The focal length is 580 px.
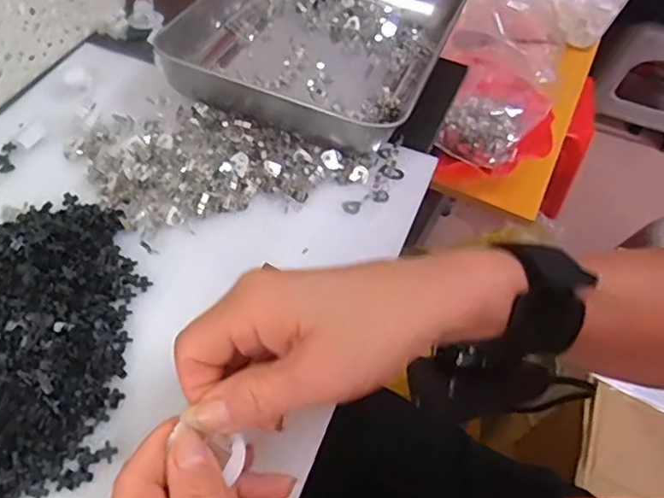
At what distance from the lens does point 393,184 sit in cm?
41.5

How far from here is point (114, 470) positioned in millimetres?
278

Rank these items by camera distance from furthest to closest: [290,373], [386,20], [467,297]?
1. [386,20]
2. [467,297]
3. [290,373]

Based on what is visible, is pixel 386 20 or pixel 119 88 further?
pixel 386 20

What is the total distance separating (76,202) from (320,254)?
168mm

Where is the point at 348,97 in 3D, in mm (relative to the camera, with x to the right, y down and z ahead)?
(12, -124, 472)

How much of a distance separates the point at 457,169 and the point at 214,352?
0.570m

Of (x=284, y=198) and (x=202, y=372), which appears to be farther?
(x=284, y=198)

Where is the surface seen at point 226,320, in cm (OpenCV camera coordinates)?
(-4.5, 3.0, 23.7)

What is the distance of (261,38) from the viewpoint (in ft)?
1.696

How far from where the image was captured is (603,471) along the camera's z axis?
608mm

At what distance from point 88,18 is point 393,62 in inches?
10.77

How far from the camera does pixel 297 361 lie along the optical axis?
0.235 metres

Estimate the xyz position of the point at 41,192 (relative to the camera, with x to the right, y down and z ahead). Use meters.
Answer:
(-0.199, -0.038, 0.367)

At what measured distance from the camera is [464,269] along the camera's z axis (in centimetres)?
26.4

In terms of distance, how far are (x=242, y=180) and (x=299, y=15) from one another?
0.788ft

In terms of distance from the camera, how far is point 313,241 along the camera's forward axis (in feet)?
1.256

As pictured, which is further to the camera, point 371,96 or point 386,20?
point 386,20

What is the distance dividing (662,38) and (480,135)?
100.2cm

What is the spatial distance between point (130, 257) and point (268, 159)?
122 mm

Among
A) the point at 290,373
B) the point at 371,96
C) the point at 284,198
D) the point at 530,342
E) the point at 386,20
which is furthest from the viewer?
the point at 386,20

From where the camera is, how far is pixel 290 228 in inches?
15.11

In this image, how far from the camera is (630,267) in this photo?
0.982 ft
